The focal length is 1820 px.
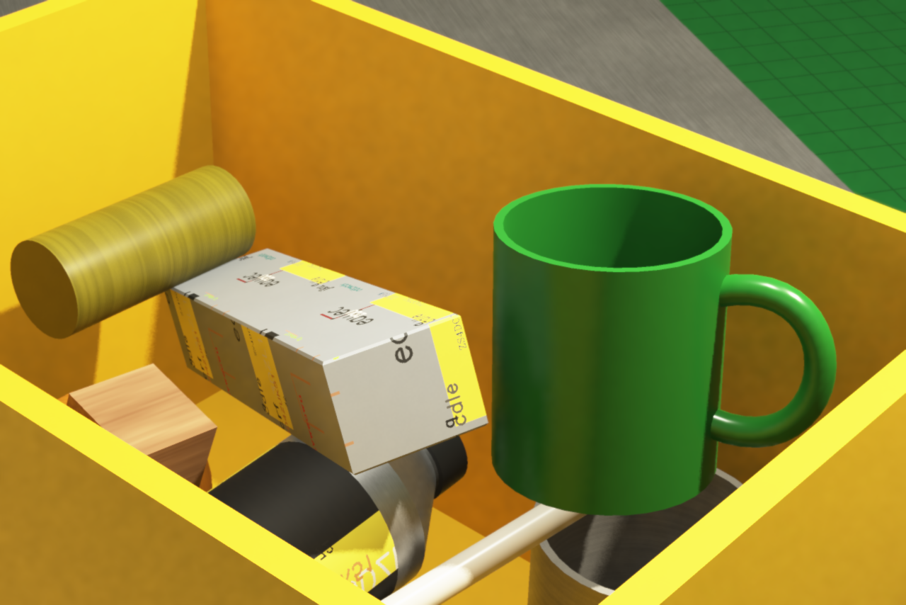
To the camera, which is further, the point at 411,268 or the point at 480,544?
the point at 411,268

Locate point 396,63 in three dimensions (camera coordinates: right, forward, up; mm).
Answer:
(-22, 701, 92)

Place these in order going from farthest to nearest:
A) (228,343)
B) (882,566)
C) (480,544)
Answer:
1. (228,343)
2. (480,544)
3. (882,566)

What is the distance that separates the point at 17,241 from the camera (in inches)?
28.82

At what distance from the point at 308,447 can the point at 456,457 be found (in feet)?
0.198

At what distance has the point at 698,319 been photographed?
558 millimetres

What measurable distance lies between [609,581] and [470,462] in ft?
0.347

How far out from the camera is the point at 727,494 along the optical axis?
0.644 metres

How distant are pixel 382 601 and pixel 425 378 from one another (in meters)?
0.084

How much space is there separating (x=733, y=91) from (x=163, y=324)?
487 millimetres

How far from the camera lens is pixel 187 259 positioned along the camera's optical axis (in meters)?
0.693

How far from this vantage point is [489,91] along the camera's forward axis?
0.674 metres

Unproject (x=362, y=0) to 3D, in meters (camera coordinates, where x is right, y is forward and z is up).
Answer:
(-0.064, 1.272, 0.211)

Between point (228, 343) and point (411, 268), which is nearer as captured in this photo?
point (228, 343)

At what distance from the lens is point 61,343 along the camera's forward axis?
0.773 metres

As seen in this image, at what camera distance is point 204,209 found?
2.293 ft

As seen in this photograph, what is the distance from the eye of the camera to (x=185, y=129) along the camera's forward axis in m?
0.782

